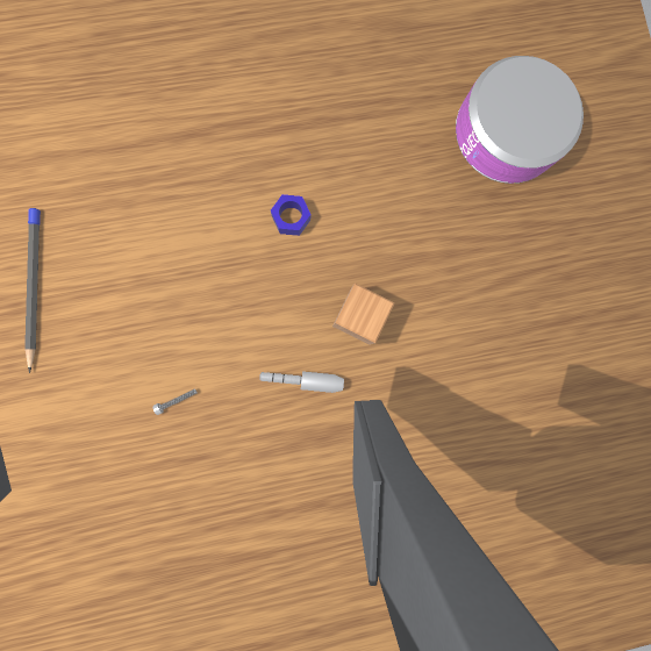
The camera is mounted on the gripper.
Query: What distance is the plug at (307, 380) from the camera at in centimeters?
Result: 29.5
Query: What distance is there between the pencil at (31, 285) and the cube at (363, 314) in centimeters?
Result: 23.7
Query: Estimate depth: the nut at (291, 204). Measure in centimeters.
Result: 31.1
